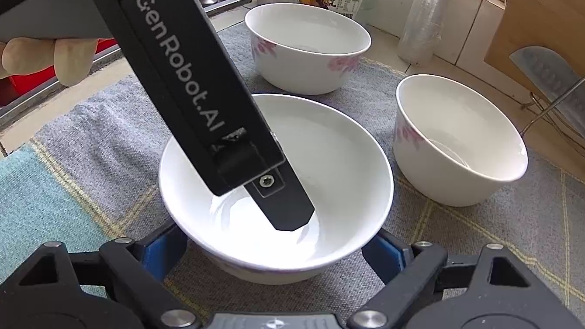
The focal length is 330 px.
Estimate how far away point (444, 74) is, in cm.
36.7
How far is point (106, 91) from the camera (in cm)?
24.4
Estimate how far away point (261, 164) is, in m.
0.079
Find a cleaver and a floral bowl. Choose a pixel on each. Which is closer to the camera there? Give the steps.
Cleaver: at (544, 67), depth ≈ 24.9 cm
Floral bowl: at (333, 41), depth ≈ 29.9 cm
Comparison: 24.9 < 29.9
Closer to the camera: cleaver
